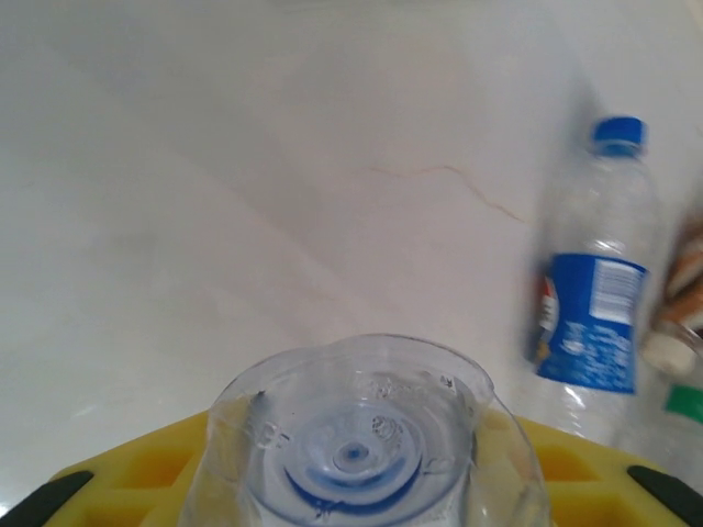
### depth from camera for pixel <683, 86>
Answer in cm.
37.5 centimetres

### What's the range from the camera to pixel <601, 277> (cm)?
24.5 centimetres

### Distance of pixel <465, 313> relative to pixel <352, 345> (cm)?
7.9 centimetres

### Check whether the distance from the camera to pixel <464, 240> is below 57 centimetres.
yep

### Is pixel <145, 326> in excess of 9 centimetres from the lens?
yep

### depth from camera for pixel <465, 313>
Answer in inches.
10.1 inches

